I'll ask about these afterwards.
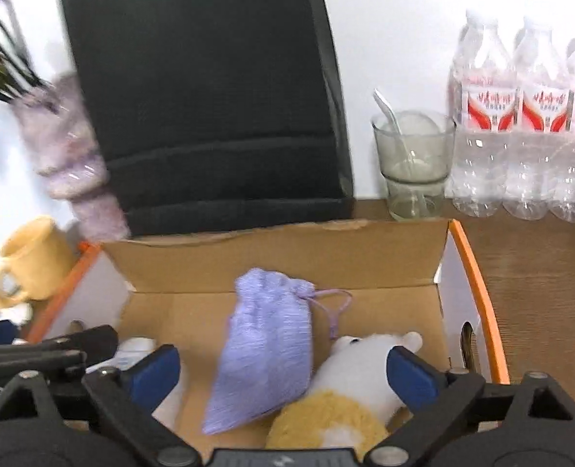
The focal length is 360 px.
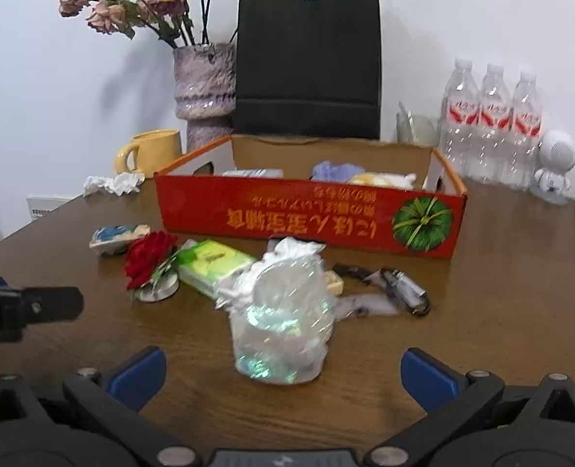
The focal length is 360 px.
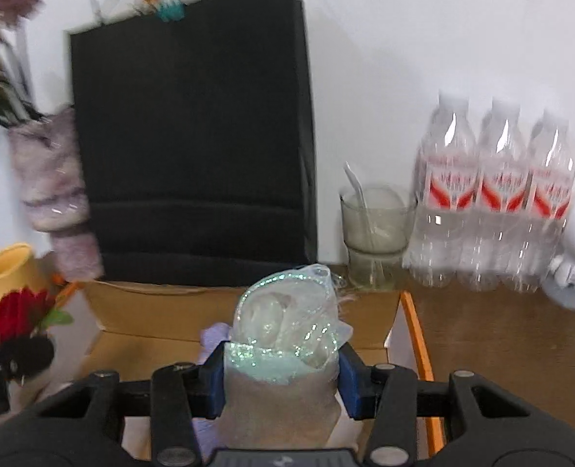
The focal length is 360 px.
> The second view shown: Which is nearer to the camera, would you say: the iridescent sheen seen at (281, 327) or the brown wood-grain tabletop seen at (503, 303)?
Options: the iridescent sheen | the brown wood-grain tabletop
the iridescent sheen
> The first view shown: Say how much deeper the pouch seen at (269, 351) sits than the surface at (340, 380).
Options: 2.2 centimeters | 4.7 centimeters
4.7 centimeters
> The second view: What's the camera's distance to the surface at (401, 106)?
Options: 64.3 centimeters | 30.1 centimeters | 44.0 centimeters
64.3 centimeters
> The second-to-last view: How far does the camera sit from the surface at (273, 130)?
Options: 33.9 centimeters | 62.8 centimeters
62.8 centimeters
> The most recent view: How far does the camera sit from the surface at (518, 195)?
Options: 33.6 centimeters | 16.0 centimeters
33.6 centimeters
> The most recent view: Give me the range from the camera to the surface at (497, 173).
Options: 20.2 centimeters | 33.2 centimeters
33.2 centimeters
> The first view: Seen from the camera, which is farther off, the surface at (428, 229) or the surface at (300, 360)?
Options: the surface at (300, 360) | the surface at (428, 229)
the surface at (428, 229)
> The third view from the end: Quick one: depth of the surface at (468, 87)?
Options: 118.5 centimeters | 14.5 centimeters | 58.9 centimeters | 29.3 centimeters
29.3 centimeters
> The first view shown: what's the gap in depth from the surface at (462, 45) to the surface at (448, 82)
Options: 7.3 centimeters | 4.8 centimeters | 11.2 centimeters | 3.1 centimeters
4.8 centimeters
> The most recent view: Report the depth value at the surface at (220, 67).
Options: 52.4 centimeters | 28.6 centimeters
28.6 centimeters
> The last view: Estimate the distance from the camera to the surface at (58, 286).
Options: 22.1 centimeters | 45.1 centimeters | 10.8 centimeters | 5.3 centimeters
45.1 centimeters
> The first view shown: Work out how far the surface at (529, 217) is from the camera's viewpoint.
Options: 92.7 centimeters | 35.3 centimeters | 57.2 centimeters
35.3 centimeters
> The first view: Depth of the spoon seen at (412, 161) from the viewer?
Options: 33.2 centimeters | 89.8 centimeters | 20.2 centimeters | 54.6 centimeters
33.2 centimeters
